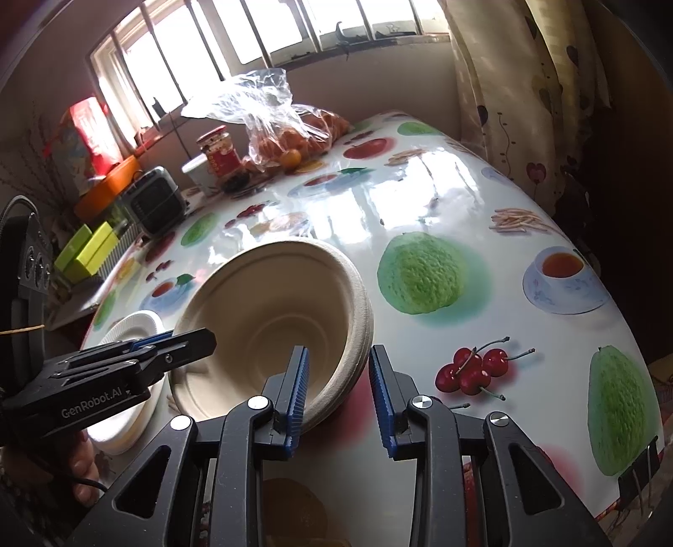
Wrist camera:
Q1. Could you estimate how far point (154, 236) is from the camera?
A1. 45.9 cm

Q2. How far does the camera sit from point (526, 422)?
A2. 10.2 cm

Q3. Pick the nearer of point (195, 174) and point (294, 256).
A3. Point (294, 256)

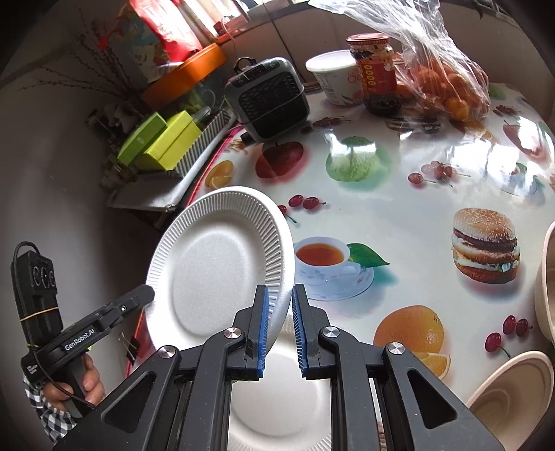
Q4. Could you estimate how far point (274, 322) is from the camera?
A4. 11.7 cm

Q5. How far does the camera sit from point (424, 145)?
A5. 21.6 cm

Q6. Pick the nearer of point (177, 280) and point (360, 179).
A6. Point (177, 280)

